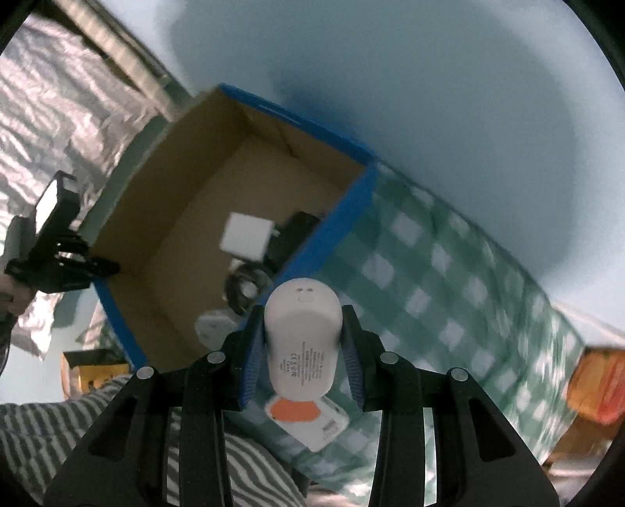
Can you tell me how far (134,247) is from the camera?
0.298 metres

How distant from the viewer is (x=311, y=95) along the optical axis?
258 mm

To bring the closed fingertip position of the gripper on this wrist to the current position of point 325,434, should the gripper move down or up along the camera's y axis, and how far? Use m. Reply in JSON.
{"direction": "down", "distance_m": 0.168}

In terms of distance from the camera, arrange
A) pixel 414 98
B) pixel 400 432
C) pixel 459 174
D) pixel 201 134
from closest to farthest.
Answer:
1. pixel 400 432
2. pixel 414 98
3. pixel 459 174
4. pixel 201 134

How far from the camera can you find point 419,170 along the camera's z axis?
25.3 centimetres

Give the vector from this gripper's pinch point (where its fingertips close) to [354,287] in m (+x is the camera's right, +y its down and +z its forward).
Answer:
(0.057, 0.002, 0.141)

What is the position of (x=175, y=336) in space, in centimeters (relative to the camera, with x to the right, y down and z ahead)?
(-17.9, 11.7, 29.0)

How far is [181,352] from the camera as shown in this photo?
0.899ft

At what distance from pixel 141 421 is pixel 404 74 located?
259 millimetres

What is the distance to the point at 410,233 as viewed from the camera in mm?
267

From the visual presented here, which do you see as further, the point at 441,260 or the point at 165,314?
the point at 165,314

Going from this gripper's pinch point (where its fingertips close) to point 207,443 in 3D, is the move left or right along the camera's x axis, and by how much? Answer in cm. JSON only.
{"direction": "left", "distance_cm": 2.5}

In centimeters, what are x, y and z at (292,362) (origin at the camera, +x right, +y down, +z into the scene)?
(-0.5, 5.3, 10.8)

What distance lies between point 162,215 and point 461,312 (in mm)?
423

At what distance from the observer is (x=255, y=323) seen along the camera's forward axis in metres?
0.103

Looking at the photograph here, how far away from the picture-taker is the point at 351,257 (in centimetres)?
27.7

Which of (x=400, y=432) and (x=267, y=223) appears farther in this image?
(x=267, y=223)

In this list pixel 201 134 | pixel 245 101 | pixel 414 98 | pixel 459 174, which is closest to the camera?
pixel 414 98

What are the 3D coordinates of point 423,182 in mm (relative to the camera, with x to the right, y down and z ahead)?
(151, -89, 267)

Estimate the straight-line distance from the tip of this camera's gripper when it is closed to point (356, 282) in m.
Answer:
0.154

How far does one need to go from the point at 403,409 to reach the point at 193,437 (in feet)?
0.186

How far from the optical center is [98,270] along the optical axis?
24.1cm

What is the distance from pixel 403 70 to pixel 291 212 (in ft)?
0.682

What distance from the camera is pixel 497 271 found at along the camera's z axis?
23.1 centimetres

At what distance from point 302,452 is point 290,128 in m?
0.395

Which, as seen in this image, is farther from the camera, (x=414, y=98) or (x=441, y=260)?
(x=441, y=260)
